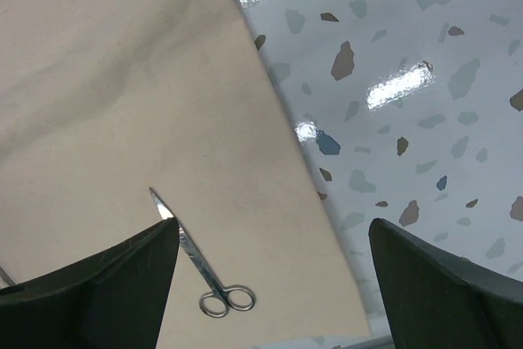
### Measure the sideways offset of the thin silver instrument near 221,293 from the jaws.
left 47 millimetres

### How far should I advance the hand so its fingertips are level with the thin silver instrument near 221,293?
40 millimetres

